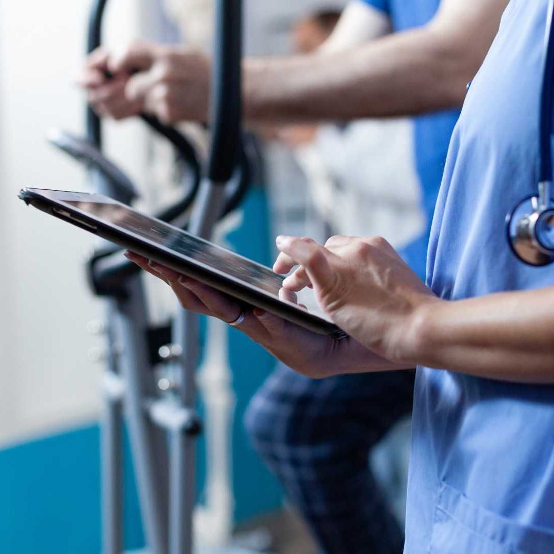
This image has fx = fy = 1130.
**Please determine how far apart the tablet screen located at (191, 246) and the tablet located at (179, 253) are.**
It comes to 48 millimeters.

**What is the longest measurement of the tablet screen located at (191, 246)?**
I make the tablet screen located at (191, 246) about 212 millimeters.

**Looking at this picture, how long is the tablet located at (179, 253)?**
228 millimeters, roughly.

